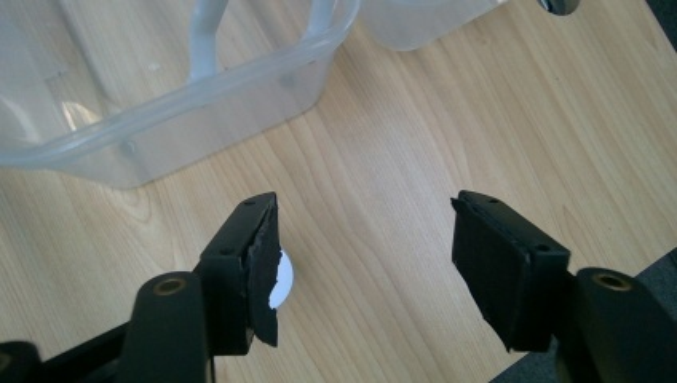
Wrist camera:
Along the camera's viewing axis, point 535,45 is 12.0 inches out.
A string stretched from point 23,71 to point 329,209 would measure 8.9 inches.
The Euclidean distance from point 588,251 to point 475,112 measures 5.8 inches.
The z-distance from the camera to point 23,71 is 9.1 inches.
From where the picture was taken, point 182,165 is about 9.3 inches away.
